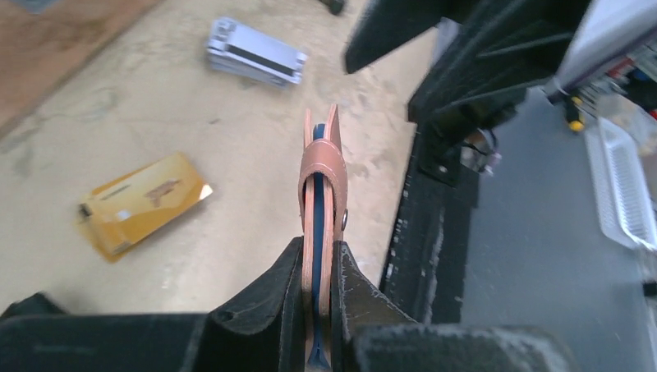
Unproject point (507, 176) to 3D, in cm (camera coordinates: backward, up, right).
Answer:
(-58.3, 1.6, 30.1)

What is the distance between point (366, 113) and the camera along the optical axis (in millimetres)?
521

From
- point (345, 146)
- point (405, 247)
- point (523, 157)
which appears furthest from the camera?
point (523, 157)

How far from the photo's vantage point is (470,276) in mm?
466

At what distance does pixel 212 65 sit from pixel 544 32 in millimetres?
384

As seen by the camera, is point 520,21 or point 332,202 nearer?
point 332,202

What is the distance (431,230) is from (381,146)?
137 mm

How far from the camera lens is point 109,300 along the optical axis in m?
0.308

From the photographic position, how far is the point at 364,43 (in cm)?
17.9

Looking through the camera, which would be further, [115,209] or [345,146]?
[345,146]

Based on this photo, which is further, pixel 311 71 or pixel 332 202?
pixel 311 71

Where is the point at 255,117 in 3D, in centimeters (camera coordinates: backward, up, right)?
(-44.1, 8.5, -9.0)

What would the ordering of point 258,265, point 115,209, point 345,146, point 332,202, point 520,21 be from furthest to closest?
point 345,146 > point 258,265 > point 115,209 > point 520,21 > point 332,202

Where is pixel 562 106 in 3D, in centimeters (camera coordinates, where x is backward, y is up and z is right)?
(-75.0, 17.4, 51.3)

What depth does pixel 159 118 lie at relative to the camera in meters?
0.391

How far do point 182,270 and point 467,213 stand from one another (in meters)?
0.387

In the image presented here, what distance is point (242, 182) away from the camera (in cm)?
40.1

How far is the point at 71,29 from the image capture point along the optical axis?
0.377 metres

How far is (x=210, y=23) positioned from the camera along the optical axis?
469 millimetres

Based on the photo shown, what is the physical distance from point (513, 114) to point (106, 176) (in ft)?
1.553

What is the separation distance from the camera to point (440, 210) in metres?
0.494

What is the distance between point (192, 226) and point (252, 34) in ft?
0.822

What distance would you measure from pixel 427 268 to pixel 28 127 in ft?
1.482
